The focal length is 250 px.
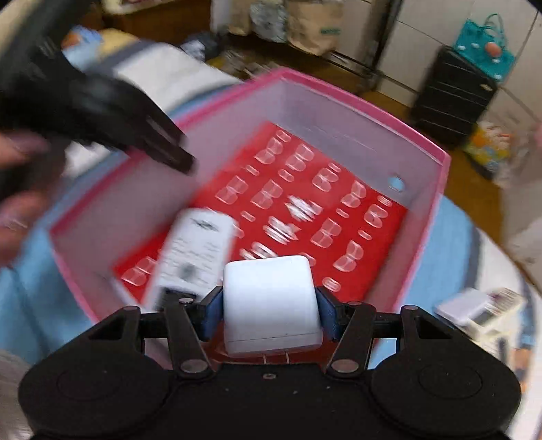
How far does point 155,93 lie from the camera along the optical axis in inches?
15.72

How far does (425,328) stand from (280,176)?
0.243 metres

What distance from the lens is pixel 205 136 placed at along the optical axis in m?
0.241

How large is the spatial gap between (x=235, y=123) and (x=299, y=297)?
0.212m

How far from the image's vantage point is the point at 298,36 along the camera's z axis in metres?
1.110

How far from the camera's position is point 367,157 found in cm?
27.5

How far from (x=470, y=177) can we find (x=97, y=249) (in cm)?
157.7

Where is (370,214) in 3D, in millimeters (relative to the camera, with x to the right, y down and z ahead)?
(110, -7, 270)

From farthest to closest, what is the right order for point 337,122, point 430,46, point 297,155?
point 430,46, point 297,155, point 337,122

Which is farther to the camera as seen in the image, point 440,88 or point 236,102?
point 440,88

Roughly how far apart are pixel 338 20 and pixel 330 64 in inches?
15.76

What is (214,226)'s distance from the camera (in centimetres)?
24.3

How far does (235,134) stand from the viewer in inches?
10.98

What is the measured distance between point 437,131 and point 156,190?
146.8cm

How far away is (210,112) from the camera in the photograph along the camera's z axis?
0.741 feet

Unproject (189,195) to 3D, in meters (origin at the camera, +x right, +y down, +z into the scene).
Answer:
(-0.088, -0.027, 0.268)

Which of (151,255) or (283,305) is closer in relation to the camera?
(283,305)

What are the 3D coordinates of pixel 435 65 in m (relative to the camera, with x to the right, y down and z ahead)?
(0.806, -0.775, 0.898)

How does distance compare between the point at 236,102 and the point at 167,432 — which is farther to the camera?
the point at 236,102

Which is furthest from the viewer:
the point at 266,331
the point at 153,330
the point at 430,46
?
the point at 430,46

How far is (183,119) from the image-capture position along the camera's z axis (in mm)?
205

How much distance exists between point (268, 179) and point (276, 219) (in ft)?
0.173

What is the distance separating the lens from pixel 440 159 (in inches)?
8.30
